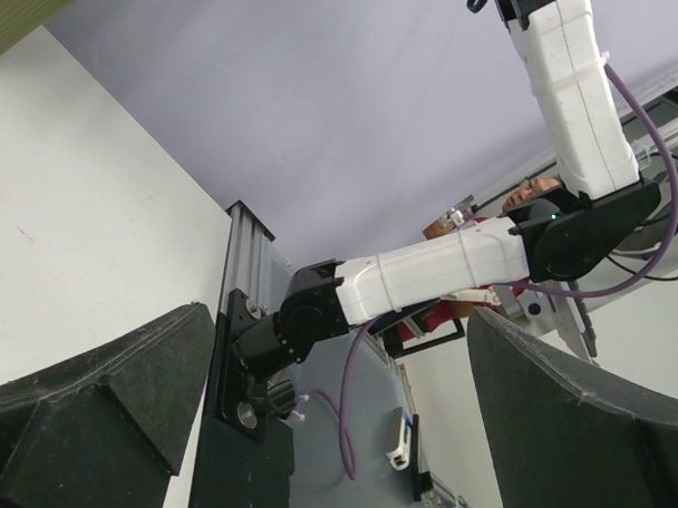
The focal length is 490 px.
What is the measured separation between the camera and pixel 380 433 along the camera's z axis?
2.689 ft

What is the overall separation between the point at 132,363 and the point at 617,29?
0.920 metres

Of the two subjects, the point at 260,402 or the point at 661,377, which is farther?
the point at 661,377

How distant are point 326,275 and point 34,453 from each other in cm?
45.3

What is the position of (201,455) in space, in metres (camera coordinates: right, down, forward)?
(-0.122, 0.178, 0.428)

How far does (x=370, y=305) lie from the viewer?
51.0cm

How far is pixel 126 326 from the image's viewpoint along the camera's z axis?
43.8 cm

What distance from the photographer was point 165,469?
0.376 feet

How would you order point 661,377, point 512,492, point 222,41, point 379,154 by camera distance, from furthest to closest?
point 661,377 > point 379,154 > point 222,41 > point 512,492

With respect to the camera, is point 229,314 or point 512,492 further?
point 229,314

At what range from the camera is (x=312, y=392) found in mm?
680

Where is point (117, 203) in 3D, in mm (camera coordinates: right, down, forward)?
(-235, -54, 520)

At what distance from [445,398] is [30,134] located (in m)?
2.365

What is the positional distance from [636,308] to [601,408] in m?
2.696

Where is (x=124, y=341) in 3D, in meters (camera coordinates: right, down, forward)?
(-0.048, 0.020, 0.110)

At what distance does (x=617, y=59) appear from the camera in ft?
2.639

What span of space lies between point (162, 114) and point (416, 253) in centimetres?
43.6

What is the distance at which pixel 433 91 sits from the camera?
772 mm

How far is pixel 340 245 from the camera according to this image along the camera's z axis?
91.8cm

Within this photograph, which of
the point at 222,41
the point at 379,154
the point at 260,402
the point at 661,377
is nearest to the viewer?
the point at 260,402

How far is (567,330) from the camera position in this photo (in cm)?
71.2

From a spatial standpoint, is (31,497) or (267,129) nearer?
(31,497)
